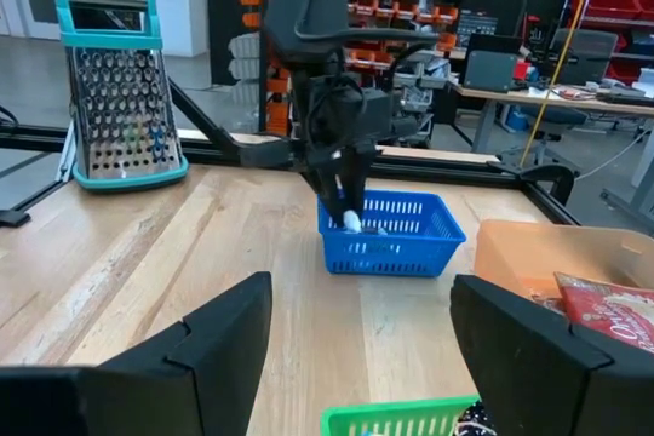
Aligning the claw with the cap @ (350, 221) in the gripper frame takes 1.8 centimeters to the right and 8.7 centimeters down.
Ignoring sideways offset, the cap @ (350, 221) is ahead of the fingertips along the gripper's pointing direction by 28.1 centimeters.
